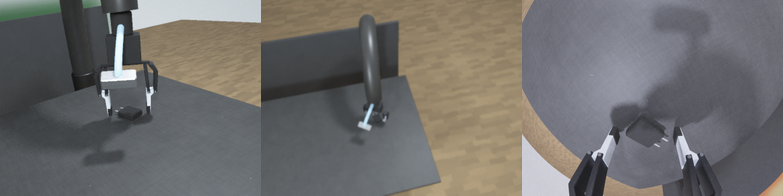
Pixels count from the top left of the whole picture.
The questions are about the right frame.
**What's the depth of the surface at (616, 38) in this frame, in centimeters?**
10.2 centimeters

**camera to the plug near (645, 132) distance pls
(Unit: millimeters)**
140 millimeters

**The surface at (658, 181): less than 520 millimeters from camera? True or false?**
true

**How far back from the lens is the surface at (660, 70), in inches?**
4.8 inches

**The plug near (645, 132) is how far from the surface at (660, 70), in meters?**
0.088 meters

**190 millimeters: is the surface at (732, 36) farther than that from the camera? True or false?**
false

